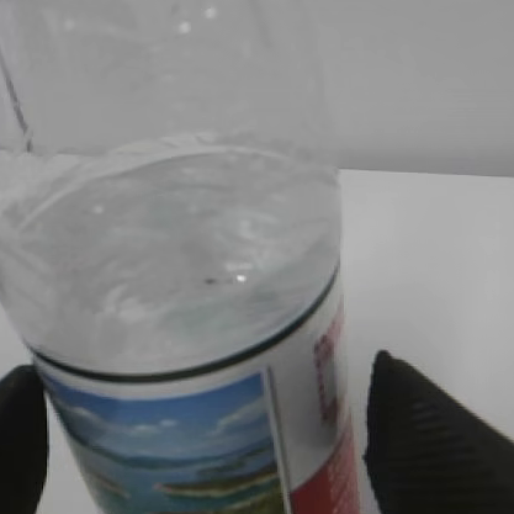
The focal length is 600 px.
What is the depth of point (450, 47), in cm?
34.0
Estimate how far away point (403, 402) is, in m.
0.104
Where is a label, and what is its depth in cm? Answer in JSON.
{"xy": [220, 470], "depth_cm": 10.5}
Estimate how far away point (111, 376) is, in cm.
9.5
